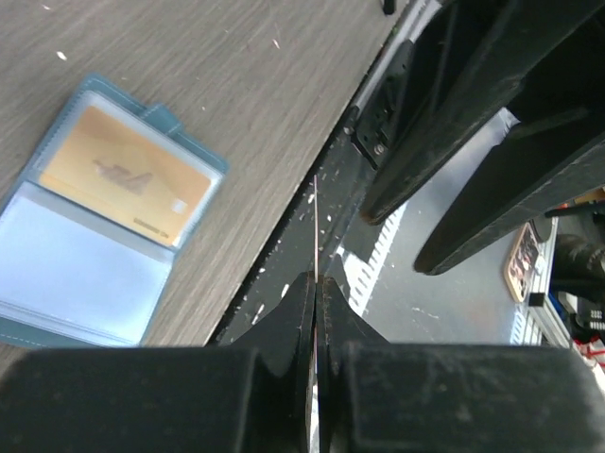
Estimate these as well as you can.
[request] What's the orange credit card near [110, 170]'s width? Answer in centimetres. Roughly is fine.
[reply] Somewhere near 5 cm.
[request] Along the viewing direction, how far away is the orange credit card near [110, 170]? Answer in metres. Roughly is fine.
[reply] Looks like 0.24 m.
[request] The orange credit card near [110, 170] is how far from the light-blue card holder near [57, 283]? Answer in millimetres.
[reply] My estimate is 71 mm.
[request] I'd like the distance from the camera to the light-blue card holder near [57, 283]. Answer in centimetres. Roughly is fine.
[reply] Somewhere near 23 cm.
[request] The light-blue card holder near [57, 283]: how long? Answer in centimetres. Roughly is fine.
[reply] I'd put the light-blue card holder near [57, 283] at 16 cm.
